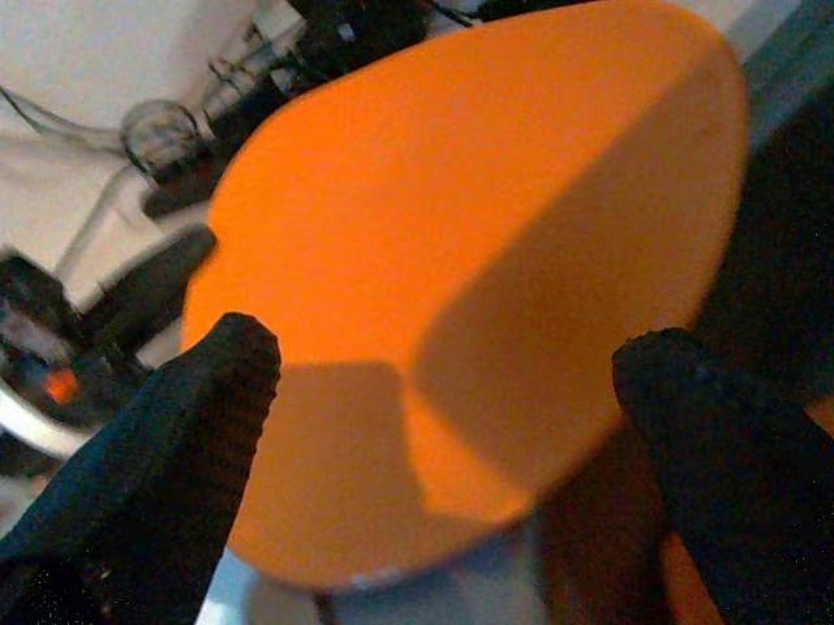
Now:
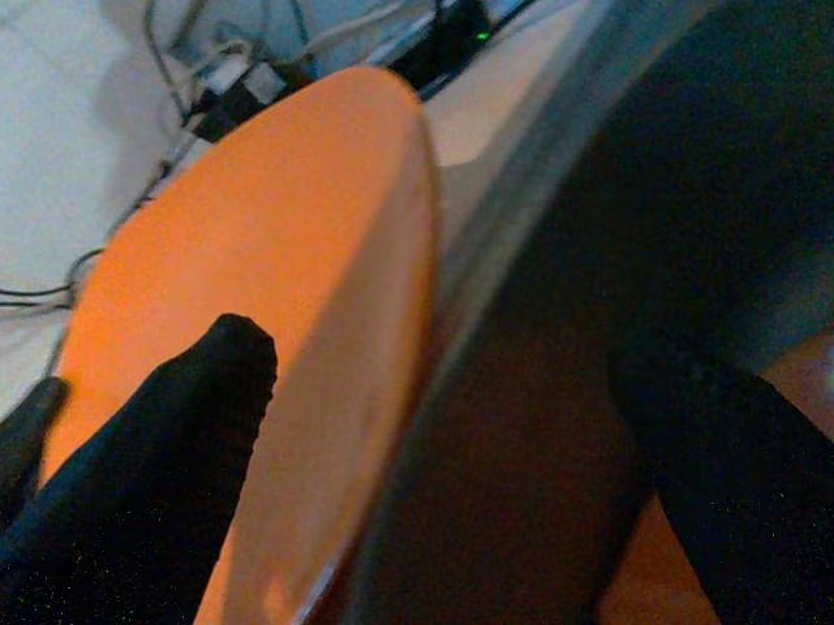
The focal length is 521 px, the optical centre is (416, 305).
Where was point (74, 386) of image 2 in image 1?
[221, 239]
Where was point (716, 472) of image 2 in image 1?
on the gripper
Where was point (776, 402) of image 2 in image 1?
on the gripper
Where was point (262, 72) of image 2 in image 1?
out of view
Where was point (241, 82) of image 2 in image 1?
out of view
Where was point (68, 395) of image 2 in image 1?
[214, 246]
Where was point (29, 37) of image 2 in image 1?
out of view
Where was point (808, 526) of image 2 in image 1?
on the gripper
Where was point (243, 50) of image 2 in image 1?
out of view
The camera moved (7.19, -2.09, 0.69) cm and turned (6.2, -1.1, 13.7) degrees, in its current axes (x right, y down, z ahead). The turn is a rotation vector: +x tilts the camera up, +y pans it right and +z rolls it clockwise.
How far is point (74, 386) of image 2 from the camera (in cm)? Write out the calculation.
Match in image 1: (221, 239)
Lens distortion: small
With the camera's turn undone = (221, 239) rotated by (-6.2, 1.1, -13.7) degrees = (230, 342)
Shift in x = 230 - 74 = 156 px
Pixels from centre = 230 - 416 = -186 px
Depth = (focal length * move right - pixels from centre * move ahead) / shift = (521 * 7.19 - (-186) * 0.69) / 156 = (3745.99 - (-128.34)) / 156 = 3874.33 / 156 = 24.8 cm
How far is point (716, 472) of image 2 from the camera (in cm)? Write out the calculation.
Match in image 1: it moves with the camera, so can't triangulate
Depth ~ 6.9 cm
